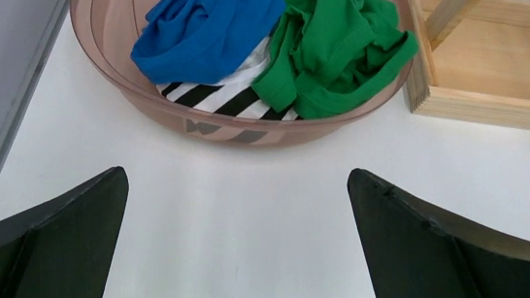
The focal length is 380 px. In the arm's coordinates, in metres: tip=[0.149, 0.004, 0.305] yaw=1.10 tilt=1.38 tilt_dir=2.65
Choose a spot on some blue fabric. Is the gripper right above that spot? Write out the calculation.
Blue fabric: at (221, 6)
Where the gripper would land: (209, 279)
Offset right in the image ≈ -0.007 m, after correcting for the viewing angle (in raw pixels, the point is right of the landing spot)
Offset up in the image ≈ 0.268 m
Image right, in the arm's axes = (cos(yaw), sin(yaw)) = (cos(1.10), sin(1.10)) = (0.454, 0.891)
Image up, in the arm's axes = (-sin(yaw), cos(yaw)) = (-0.891, 0.454)
Move = offset right × image right + offset up × image up = -0.007 × (0.454, 0.891) + 0.268 × (-0.891, 0.454) = (-0.242, 0.115) m
Target = tip + move = (0.149, 0.004) + (-0.242, 0.115) = (-0.093, 0.119) m
Distance to move = √((-0.242)² + 0.115²) = 0.268 m
Lined up (within 0.02 m)? 0.268 ≥ 0.02, so no
